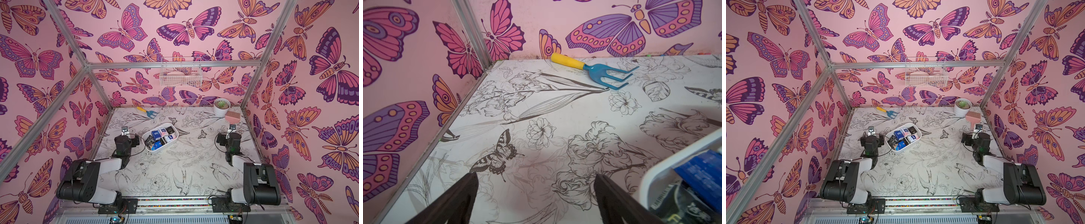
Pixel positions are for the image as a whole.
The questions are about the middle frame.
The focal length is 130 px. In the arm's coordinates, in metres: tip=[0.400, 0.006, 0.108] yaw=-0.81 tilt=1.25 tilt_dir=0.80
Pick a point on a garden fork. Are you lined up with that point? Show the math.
Garden fork: pixel (596, 71)
Spot straight below the gripper: (546, 206)
Error right in the picture ≈ 0.140 m
Error up in the picture ≈ 0.247 m
Picture right, in the arm's axes = (cos(yaw), sin(yaw)) = (cos(-0.81), sin(-0.81)) = (0.689, -0.724)
Picture up, in the arm's axes = (-sin(yaw), cos(yaw)) = (0.724, 0.689)
Move = error right × picture right + error up × picture up = 0.140 × (0.689, -0.724) + 0.247 × (0.724, 0.689) = (0.275, 0.069) m
New position = tip + move = (0.400, 0.006) + (0.275, 0.069) = (0.675, 0.075) m
Length of the move = √(0.275² + 0.069²) = 0.284 m
Lined up (within 0.02 m)? 0.284 ≥ 0.02, so no
